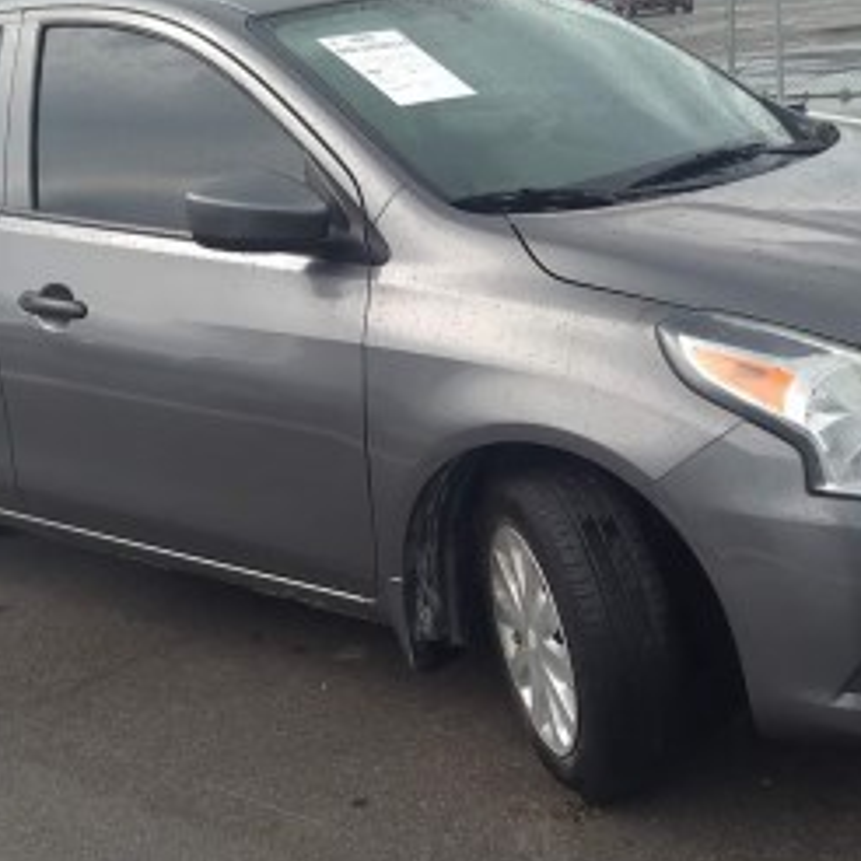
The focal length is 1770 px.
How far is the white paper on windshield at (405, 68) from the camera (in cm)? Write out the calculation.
Opposite edges: (318, 43), (474, 96)
True size ≈ 38.3 cm
Size in pixels = sqrt((474 - 318)^2 + (96 - 43)^2) = 165 px
Distance = focal length * true size / size in pixels = 1770 * 38.3 / 165 = 410.9 cm
